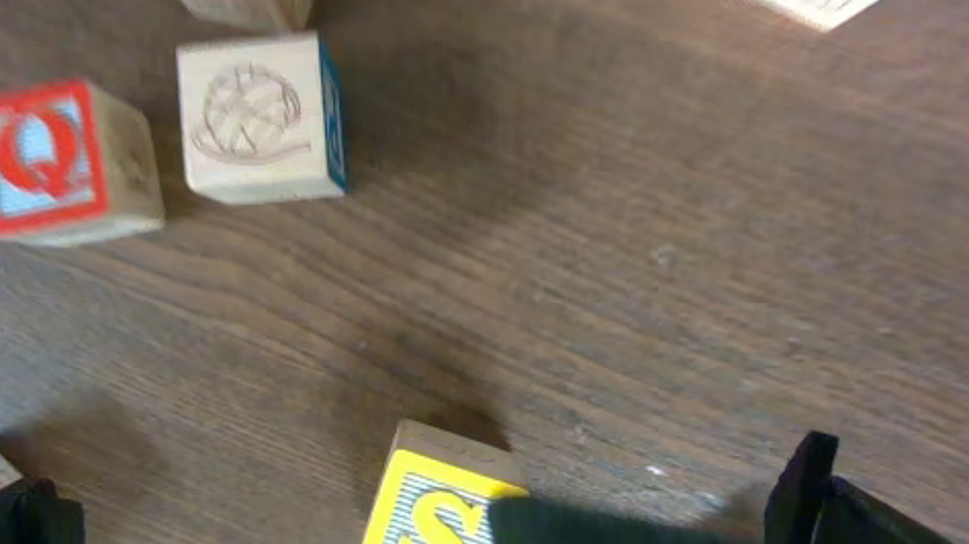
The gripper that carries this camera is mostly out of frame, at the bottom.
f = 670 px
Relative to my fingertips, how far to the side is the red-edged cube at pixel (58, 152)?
0.072 m to the left to line up with the red-edged cube at pixel (58, 152).
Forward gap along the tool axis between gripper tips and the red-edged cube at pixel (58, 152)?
About 0.068 m, forward only.
